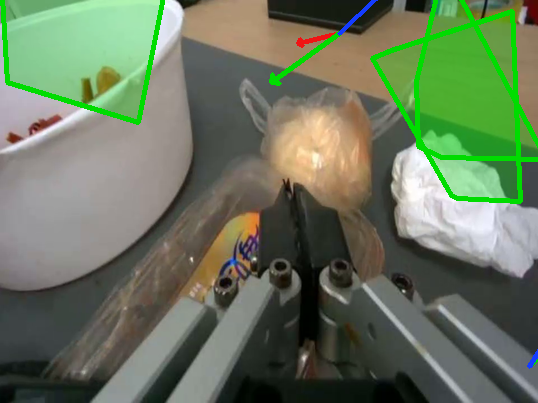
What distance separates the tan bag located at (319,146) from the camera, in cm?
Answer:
18.1 cm
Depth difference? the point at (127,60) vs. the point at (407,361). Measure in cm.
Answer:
23.3 cm
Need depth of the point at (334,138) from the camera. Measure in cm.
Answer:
18.2 cm
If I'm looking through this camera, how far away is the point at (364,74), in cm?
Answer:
35.5 cm
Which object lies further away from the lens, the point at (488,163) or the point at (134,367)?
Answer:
The point at (488,163)
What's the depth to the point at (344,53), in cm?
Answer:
40.2 cm
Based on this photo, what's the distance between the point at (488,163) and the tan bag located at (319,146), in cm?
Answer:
15.2 cm
